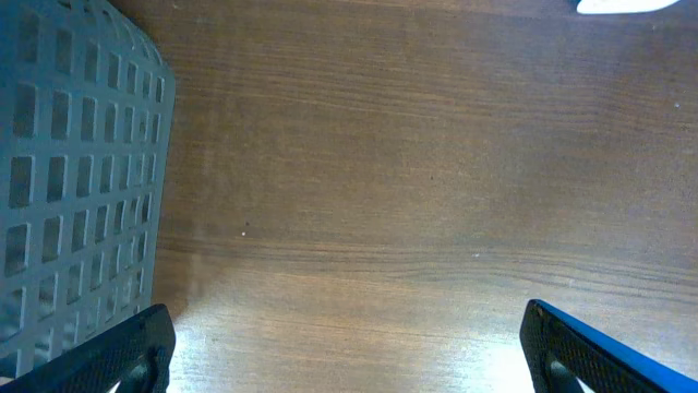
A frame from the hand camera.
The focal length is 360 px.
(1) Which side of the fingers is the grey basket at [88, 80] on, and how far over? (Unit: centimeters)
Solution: Left by 16.6 centimetres.
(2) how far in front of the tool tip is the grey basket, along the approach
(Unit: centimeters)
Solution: Approx. 16.1 centimetres.
